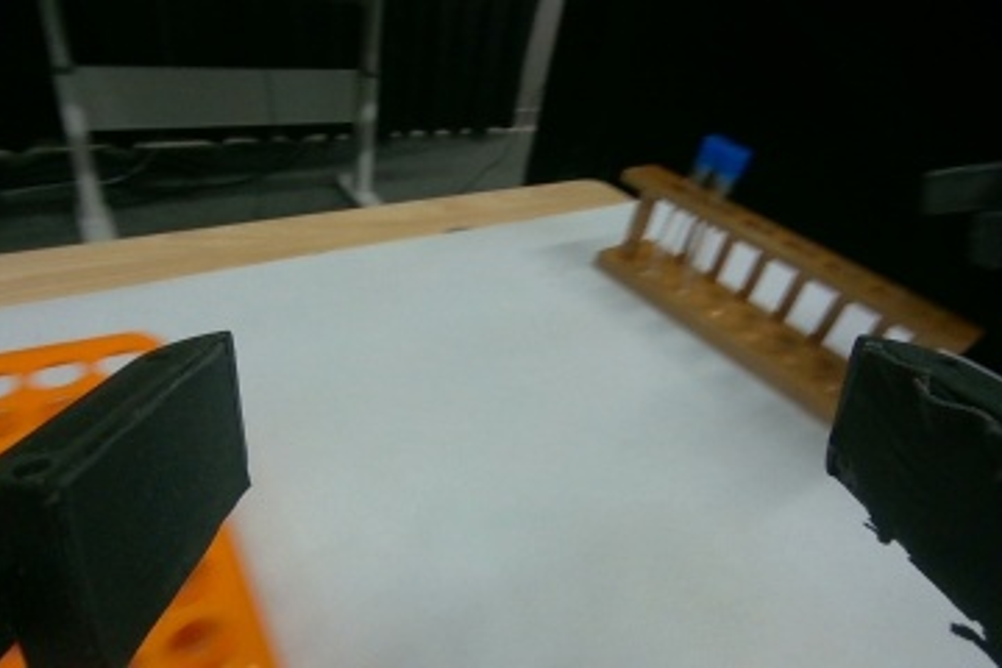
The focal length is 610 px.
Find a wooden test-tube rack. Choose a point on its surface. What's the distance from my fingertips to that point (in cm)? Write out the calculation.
Where the fingertips would meet: pixel (530, 375), depth ≈ 11.4 cm
Wooden test-tube rack: pixel (780, 352), depth ≈ 41.4 cm
Forward = object depth - fingertip depth = 41.4 - 11.4 = 30.0 cm
Right of the fingertips ≈ 19.8 cm
Down from the fingertips ≈ 0.4 cm
Distance = sqrt(forward^2 + right^2 + down^2) = sqrt(30.0^2 + 19.8^2 + 0.4^2) = 35.9 cm
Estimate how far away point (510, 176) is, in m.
2.33
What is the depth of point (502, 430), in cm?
32.8
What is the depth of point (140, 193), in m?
1.73
